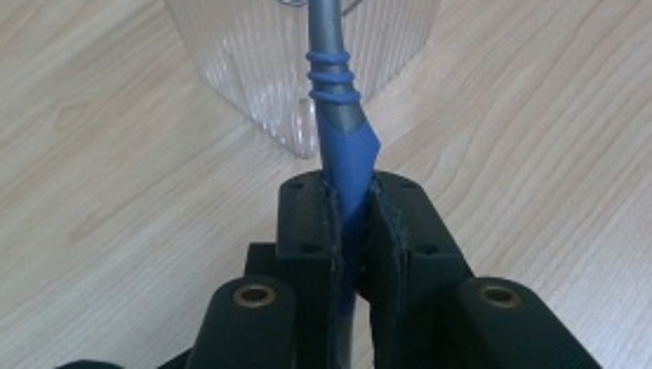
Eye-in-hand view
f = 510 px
The estimated depth of the fork located at 333,83 from the camera is 95 mm.
Between the surface at 208,243 and the surface at 427,334, the one that lies farther from the camera is the surface at 208,243.
In camera coordinates, the surface at 276,177 has a depth of 243 mm.
The distance from the surface at 83,356 to the fork located at 333,83 is 176 mm.
